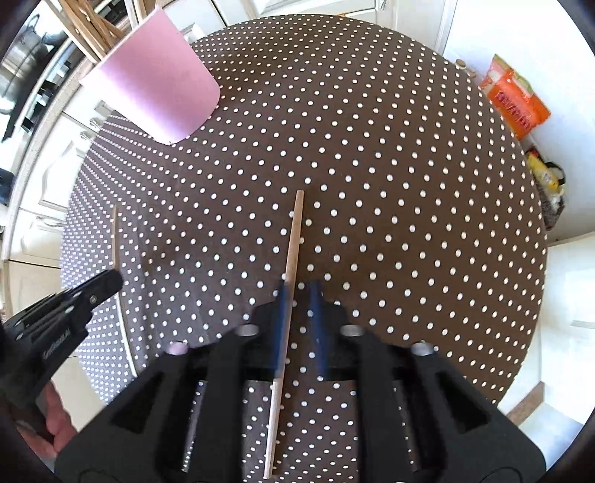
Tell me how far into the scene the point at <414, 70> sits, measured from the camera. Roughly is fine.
14 centimetres.
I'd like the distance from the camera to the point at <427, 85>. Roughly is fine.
13 centimetres.
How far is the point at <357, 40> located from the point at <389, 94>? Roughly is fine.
8 centimetres.
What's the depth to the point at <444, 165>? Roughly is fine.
12 centimetres.
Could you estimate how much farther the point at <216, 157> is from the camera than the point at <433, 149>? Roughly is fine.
3 centimetres.
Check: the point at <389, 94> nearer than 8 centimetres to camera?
Nope.
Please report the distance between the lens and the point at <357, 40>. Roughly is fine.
15 centimetres.
